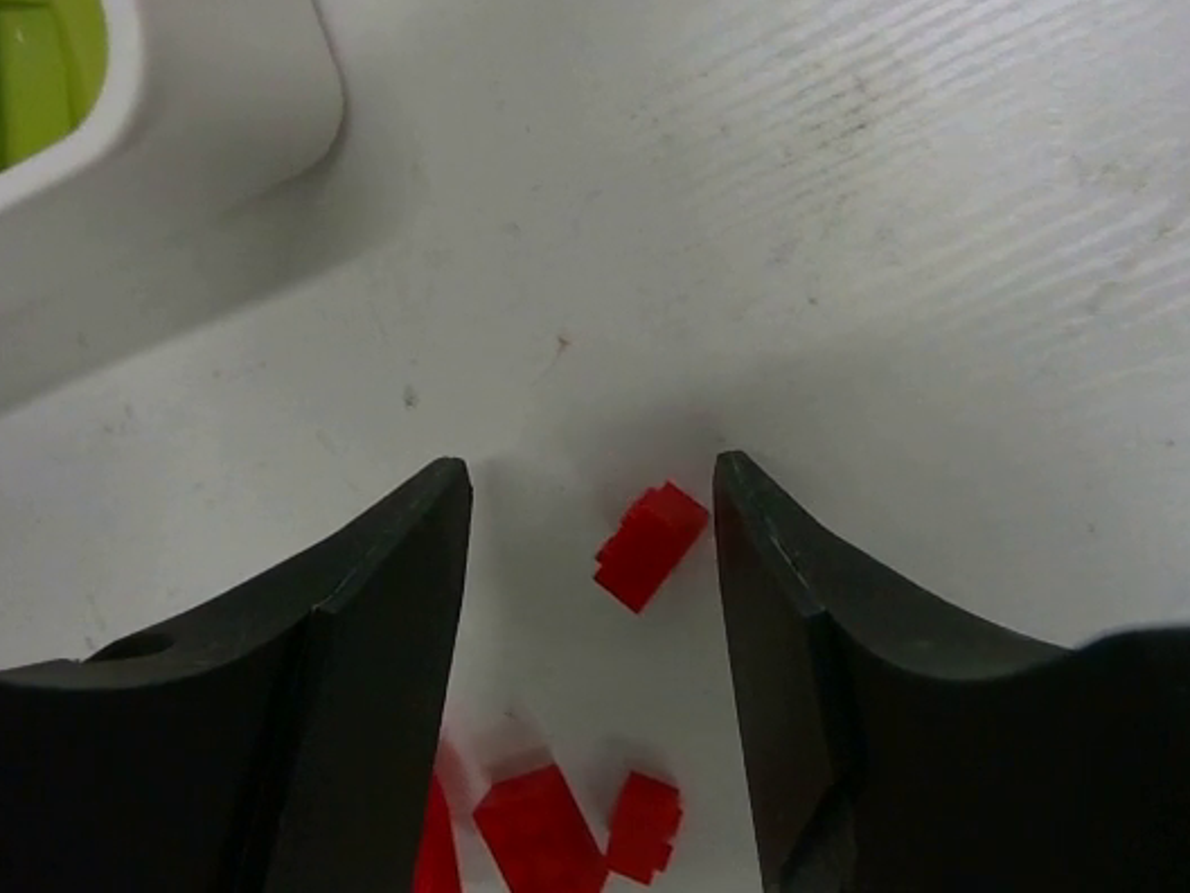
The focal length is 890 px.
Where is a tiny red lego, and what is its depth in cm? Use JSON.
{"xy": [645, 824], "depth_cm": 16.0}
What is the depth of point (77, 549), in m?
0.198
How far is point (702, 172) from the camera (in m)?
0.147
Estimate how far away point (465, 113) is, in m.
0.157
